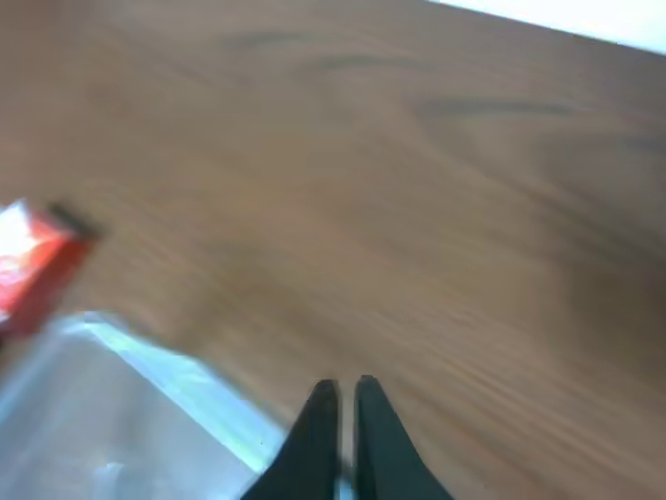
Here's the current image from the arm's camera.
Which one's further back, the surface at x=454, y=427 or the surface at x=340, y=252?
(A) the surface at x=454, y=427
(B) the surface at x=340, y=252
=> B
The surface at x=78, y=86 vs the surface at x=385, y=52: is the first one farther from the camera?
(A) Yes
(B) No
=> A
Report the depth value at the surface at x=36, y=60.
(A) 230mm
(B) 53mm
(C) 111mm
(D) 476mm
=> D
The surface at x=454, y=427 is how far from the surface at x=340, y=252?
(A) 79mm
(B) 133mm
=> B
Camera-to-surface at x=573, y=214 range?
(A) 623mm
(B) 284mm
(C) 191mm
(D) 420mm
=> B
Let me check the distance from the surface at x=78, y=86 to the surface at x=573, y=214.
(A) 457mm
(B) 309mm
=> A
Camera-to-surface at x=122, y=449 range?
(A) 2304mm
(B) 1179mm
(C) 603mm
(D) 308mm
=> D
